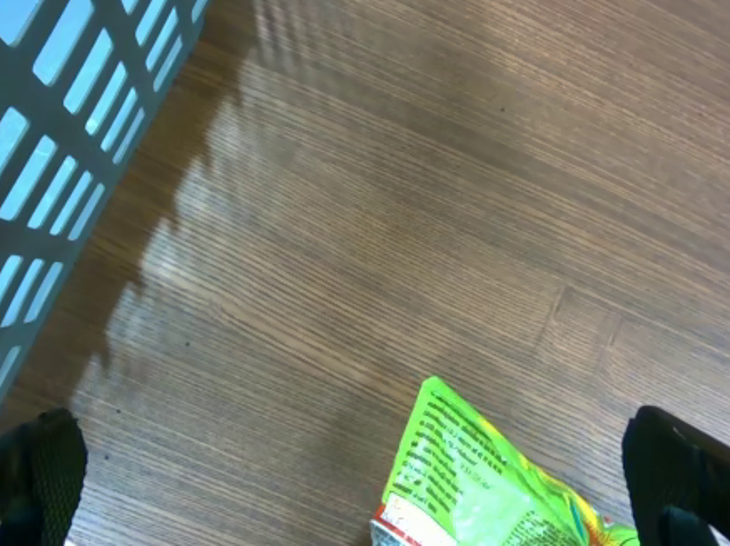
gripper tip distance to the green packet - 183 mm
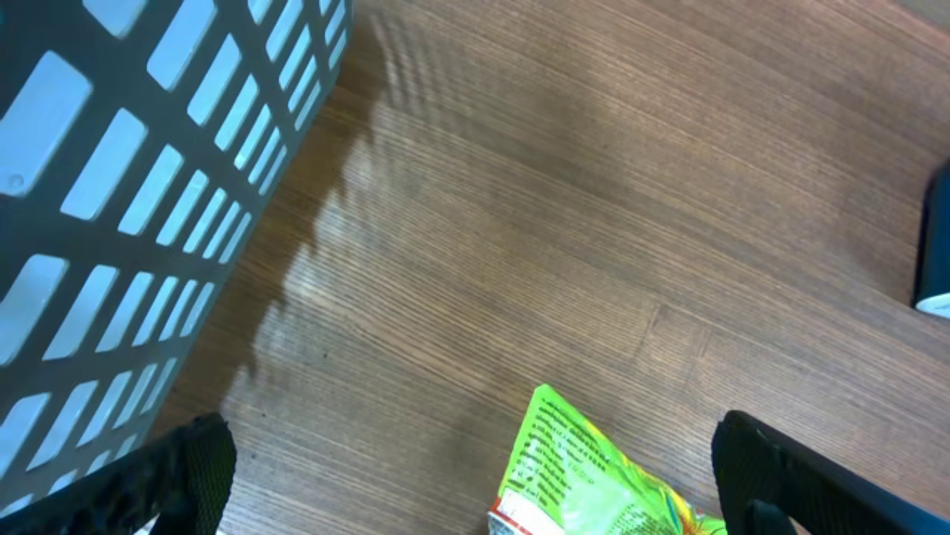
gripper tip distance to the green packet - 182 mm
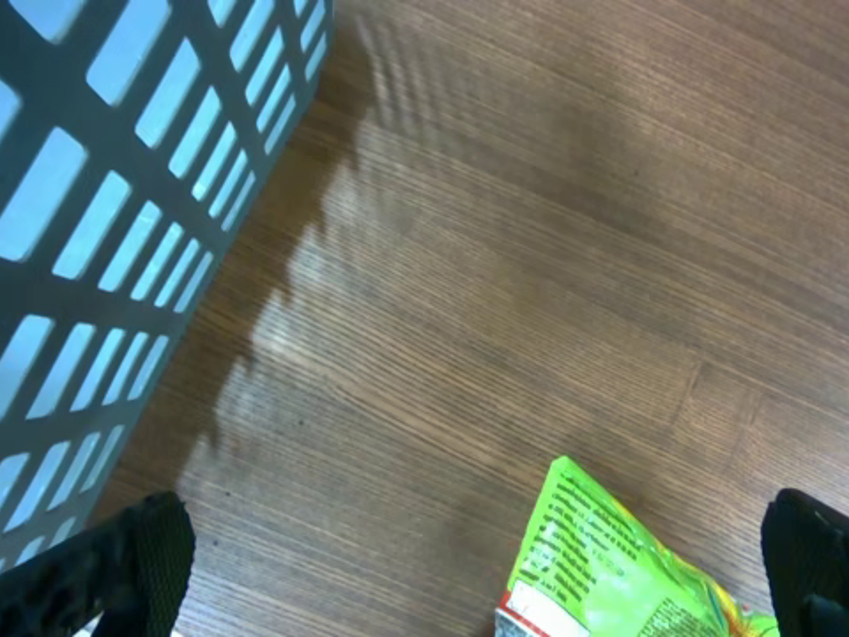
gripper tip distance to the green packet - 183 mm
